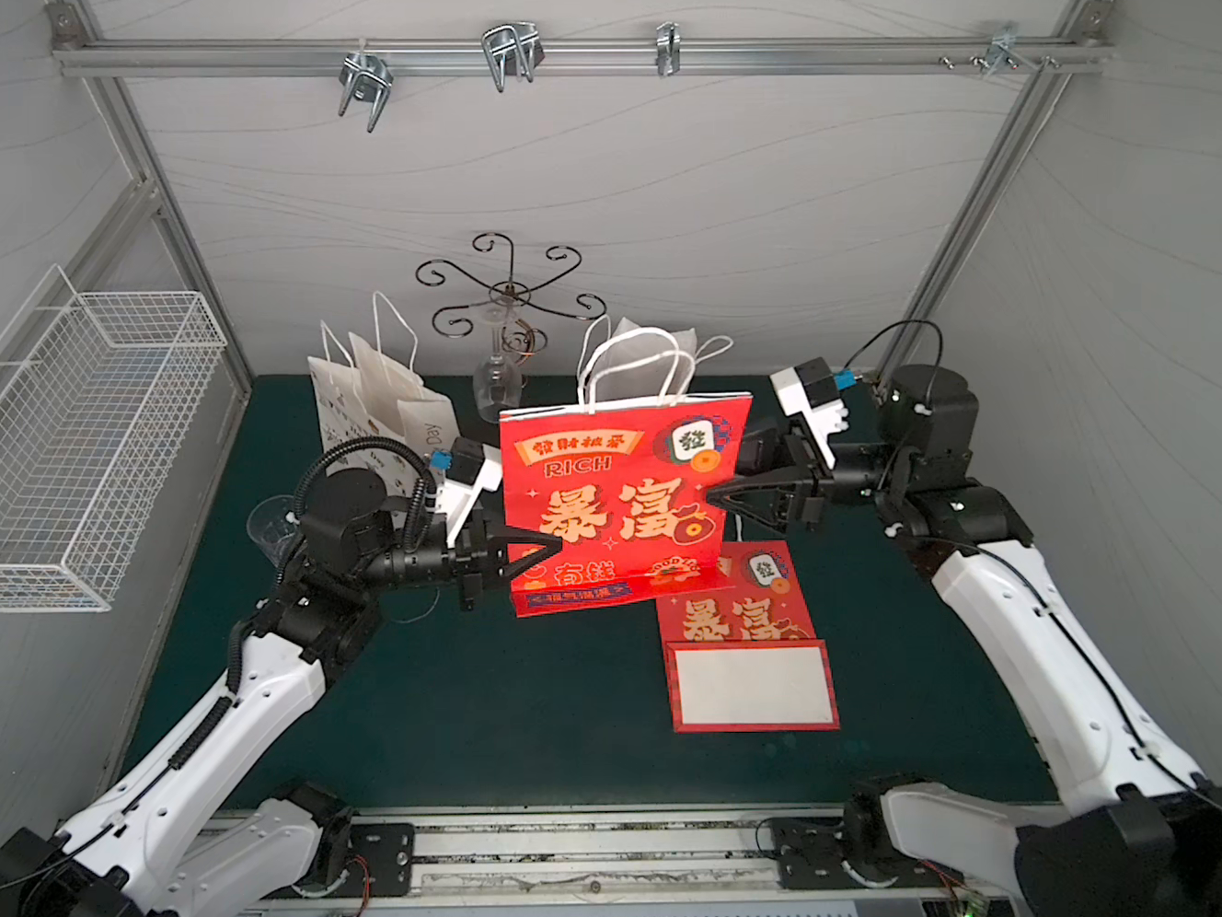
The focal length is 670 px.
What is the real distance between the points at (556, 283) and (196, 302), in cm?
44.5
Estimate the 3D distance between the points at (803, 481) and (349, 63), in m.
0.69
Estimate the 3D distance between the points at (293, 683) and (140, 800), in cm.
11.5
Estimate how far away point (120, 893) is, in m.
0.39
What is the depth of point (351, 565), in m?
0.56
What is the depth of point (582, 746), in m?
0.83
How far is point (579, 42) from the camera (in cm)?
81.9
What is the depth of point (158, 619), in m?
0.99
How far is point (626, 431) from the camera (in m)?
0.56
